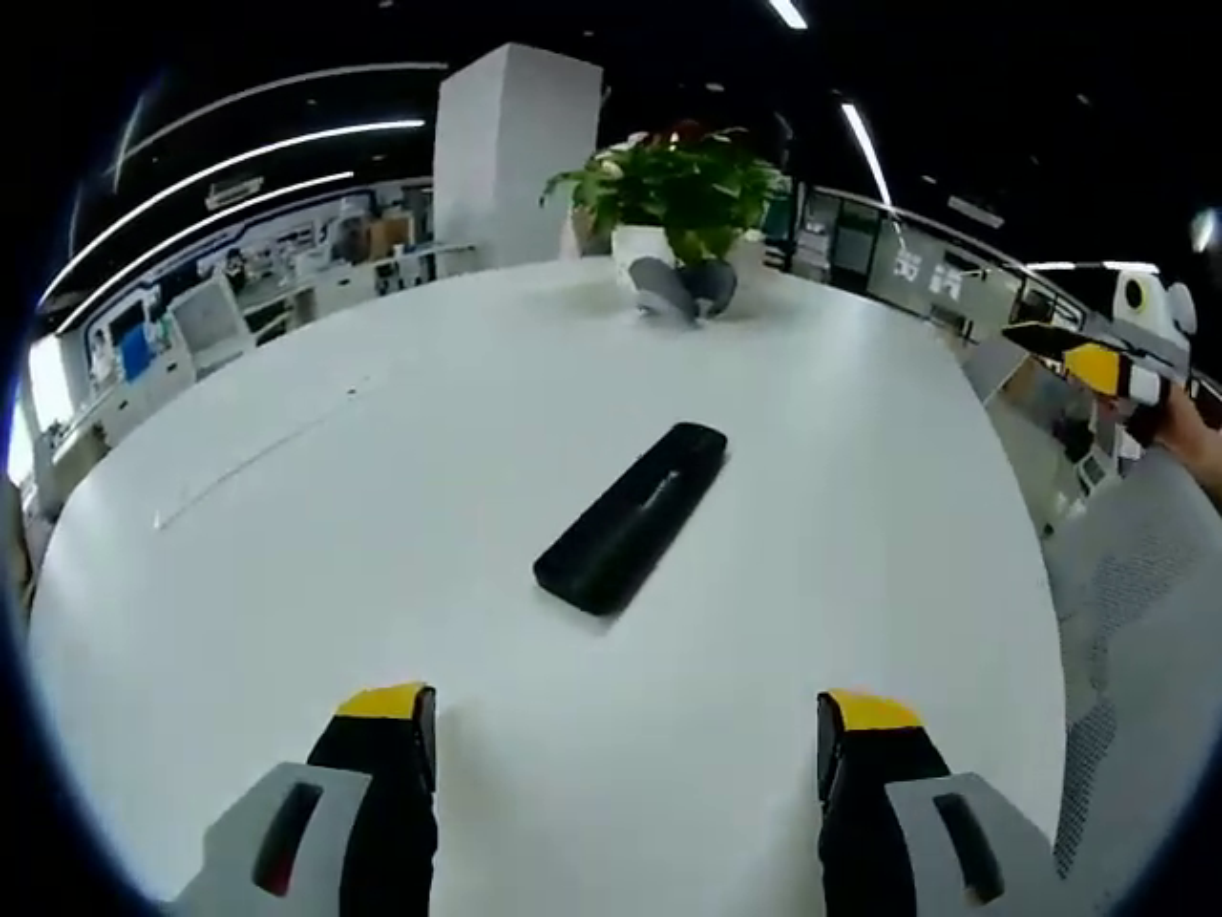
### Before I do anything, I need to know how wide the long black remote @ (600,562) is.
1.6 inches.

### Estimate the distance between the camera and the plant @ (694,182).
17.3 inches.

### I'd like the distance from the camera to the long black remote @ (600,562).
6.5 inches.

